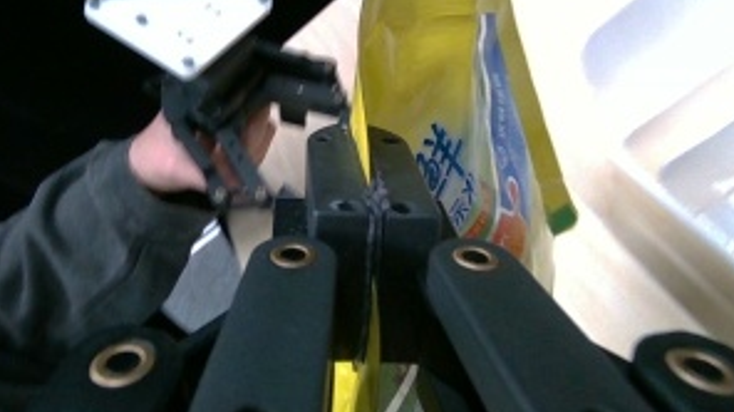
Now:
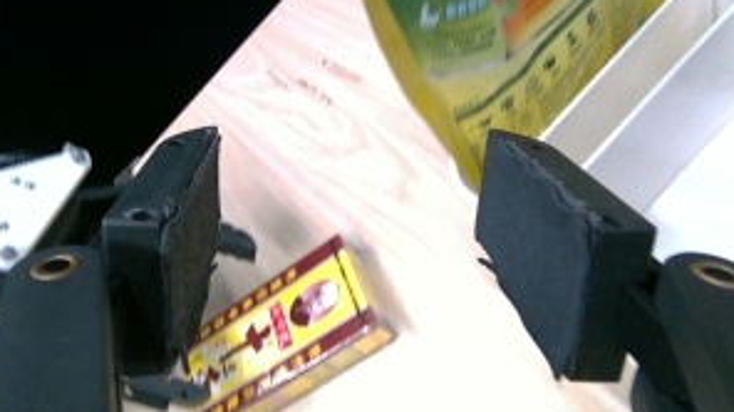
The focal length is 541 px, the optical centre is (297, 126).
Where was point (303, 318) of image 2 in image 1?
hidden
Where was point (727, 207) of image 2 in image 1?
out of view
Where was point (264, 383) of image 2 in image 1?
hidden
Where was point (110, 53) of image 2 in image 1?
out of view
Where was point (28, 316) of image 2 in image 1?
on the gripper
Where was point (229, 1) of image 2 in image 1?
out of view
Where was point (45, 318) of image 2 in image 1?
on the gripper
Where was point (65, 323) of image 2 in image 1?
on the gripper
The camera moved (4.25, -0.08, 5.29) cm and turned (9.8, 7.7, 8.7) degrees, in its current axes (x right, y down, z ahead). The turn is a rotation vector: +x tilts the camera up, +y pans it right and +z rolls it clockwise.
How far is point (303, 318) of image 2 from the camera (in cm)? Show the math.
In image 1: hidden, so can't triangulate
Depth: about 28.5 cm
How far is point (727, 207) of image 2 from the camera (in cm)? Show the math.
In image 1: out of view, so can't triangulate
Depth: about 22.0 cm
